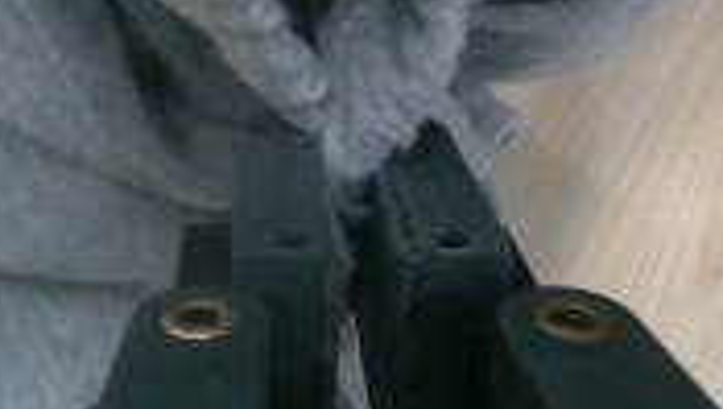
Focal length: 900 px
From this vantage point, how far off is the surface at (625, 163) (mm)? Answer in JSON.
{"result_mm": 283}
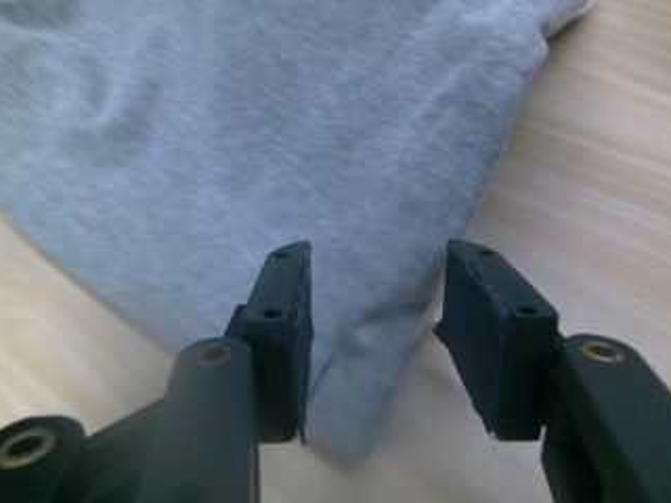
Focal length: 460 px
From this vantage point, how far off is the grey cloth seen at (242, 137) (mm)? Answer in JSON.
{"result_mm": 155}
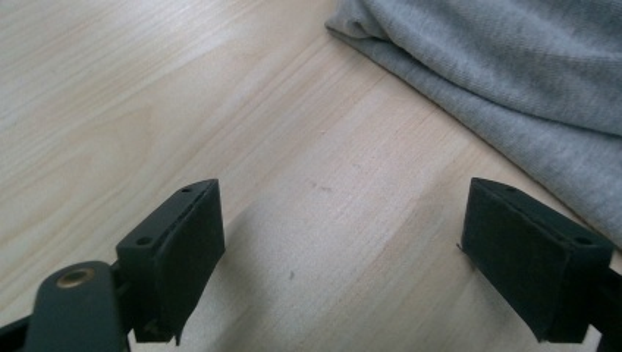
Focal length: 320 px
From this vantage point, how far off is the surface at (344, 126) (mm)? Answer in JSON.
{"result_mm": 126}
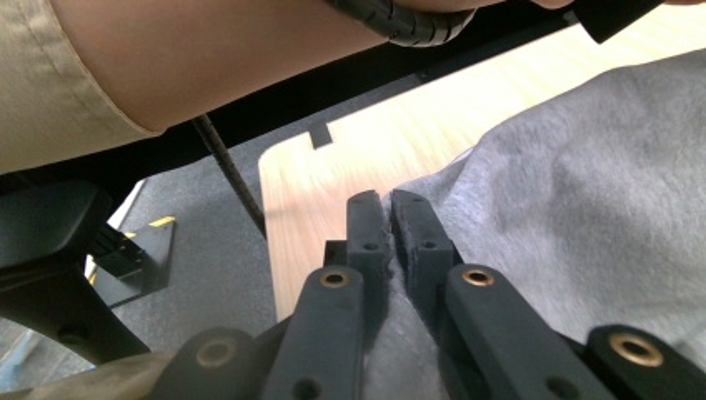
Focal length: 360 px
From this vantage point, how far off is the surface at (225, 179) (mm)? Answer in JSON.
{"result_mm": 1513}
